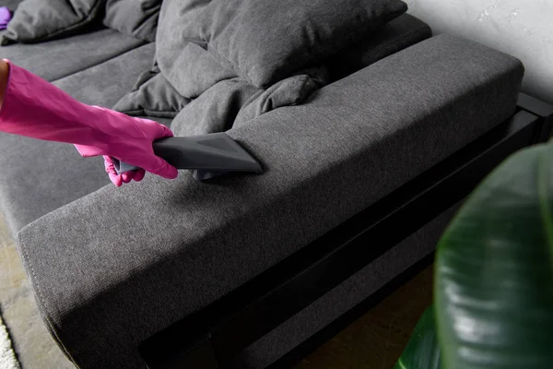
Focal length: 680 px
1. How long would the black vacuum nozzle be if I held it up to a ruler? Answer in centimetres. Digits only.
20.0
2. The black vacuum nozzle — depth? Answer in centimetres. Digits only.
90.9
